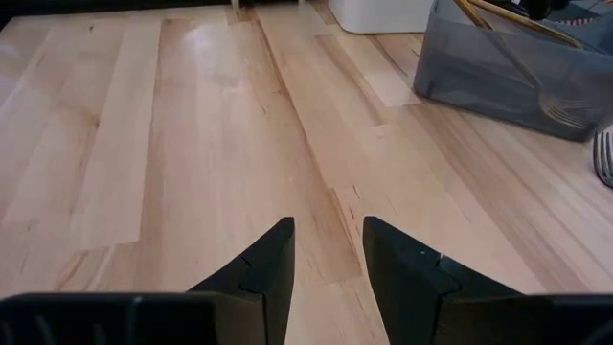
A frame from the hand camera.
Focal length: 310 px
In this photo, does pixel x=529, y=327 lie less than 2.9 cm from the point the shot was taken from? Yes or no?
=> No
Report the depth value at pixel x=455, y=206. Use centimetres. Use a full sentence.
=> Pixel x=455, y=206 sits 23.6 cm from the camera.
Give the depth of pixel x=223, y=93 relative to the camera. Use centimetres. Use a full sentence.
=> By my estimate, pixel x=223, y=93 is 32.4 cm from the camera.
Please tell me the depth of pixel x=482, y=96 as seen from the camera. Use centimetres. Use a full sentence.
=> Looking through the camera, pixel x=482, y=96 is about 30.3 cm away.
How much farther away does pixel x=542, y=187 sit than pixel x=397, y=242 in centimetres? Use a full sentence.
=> From the viewpoint, pixel x=542, y=187 is farther than pixel x=397, y=242 by approximately 17.0 cm.
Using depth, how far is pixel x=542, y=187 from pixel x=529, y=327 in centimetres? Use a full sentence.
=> Pixel x=529, y=327 lies at a distance from pixel x=542, y=187 of about 27.1 cm.
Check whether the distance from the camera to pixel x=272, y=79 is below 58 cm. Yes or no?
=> Yes
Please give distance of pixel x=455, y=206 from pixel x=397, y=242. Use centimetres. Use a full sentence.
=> The vector from pixel x=455, y=206 to pixel x=397, y=242 has a length of 17.7 cm.
